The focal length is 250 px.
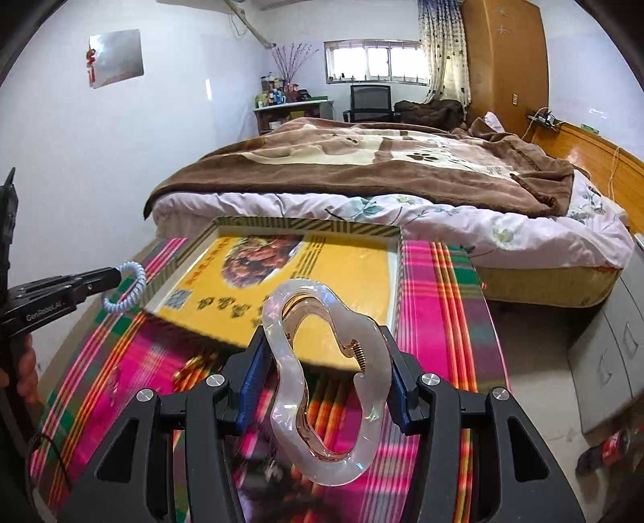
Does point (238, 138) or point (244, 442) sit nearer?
point (244, 442)

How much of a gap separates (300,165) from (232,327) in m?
0.741

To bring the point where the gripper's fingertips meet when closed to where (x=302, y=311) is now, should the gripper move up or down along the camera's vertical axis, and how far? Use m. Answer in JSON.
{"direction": "up", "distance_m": 0.018}

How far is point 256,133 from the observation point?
2280mm

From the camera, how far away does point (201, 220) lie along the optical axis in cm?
72.0

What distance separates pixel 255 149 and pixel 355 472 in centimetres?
116.7

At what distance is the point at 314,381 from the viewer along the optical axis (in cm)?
21.7

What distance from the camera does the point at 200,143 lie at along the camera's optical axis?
1.587 m

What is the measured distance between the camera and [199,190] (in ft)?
2.365

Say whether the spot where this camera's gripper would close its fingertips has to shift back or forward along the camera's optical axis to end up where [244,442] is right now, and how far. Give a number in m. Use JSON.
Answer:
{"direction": "forward", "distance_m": 0.042}

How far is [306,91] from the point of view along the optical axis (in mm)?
2193

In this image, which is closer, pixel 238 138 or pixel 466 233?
pixel 466 233

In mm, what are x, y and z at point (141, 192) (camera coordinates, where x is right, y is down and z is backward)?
(-1108, -482, -1187)

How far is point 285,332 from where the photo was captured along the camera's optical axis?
0.336 feet

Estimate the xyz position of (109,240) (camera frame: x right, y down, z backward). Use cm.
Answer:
(-119.5, -16.9, -101.7)

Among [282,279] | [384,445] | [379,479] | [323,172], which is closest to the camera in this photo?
[379,479]

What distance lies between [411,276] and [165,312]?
34.2 centimetres

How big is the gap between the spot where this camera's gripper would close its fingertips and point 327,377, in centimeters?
10.4

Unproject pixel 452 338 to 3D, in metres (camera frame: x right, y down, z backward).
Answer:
(0.143, 0.074, -0.234)

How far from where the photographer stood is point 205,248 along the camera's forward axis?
0.402 metres

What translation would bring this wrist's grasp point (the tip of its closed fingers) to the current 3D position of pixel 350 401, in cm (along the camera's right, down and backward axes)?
(2.6, 8.1, -6.9)

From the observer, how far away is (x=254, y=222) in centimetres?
41.4

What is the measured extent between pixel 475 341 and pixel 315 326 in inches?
7.11

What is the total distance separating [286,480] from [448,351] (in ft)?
0.647

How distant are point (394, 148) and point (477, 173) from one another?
1.399 feet

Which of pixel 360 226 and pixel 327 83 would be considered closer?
pixel 360 226

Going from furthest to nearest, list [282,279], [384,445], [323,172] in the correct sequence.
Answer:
[323,172], [282,279], [384,445]
